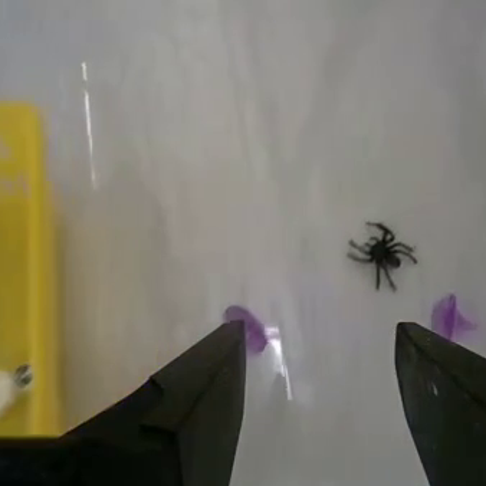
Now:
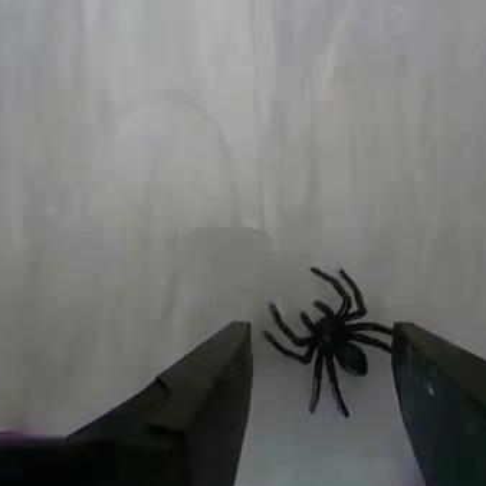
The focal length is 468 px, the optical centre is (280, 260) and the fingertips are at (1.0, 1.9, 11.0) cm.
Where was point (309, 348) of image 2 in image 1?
[371, 257]
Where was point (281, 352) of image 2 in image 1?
[356, 261]
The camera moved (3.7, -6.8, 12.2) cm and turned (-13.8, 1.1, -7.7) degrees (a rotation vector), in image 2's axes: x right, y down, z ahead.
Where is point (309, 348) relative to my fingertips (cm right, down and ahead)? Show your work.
In image 1: (371, 257)
Lens distortion: small
Without the rotation = (371, 257) rotated by (13.8, -1.1, 7.7) degrees = (371, 155)
Disparity in y = 155 - 348 = -193 px
Pixels from centre = 155 - 260 = -105 px
Depth = (focal length × move down - pixels from centre × move ahead) / disparity = (468 × (-6.8) - (-105) × 12.2) / (-193) = (-3182.4 - (-1281)) / (-193) = -1901.4 / (-193) = 9.9 cm
Right of the camera = (x - centre x) × depth / focal length = (309 - 280) × 9.9 / 468 = 0.6 cm
Down from the camera = (y - centre y) × depth / focal length = (348 - 260) × 9.9 / 468 = 1.9 cm
Offset = (right, down, depth) - fingertips = (0.6, 1.9, 9.9) - (1.0, 1.9, 11.0) = (-0.4, 0.0, -1.1) cm
Between the fingers? yes
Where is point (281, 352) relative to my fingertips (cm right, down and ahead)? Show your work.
In image 1: (356, 261)
Lens distortion: small
Without the rotation = (356, 261) rotated by (13.8, -1.1, 7.7) degrees = (356, 157)
Disparity in y = 157 - 352 = -195 px
Pixels from centre = 157 - 260 = -103 px
Depth = (focal length × move down - pixels from centre × move ahead) / disparity = (468 × (-6.8) - (-103) × 12.2) / (-195) = (-3182.4 - (-1256.6)) / (-195) = -1925.8 / (-195) = 9.9 cm
Right of the camera = (x - centre x) × depth / focal length = (281 - 280) × 9.9 / 468 = 0.0 cm
Down from the camera = (y - centre y) × depth / focal length = (352 - 260) × 9.9 / 468 = 1.9 cm
Offset = (right, down, depth) - fingertips = (0.0, 1.9, 9.9) - (1.0, 1.9, 11.0) = (-1.0, 0.0, -1.1) cm
Between the fingers? yes
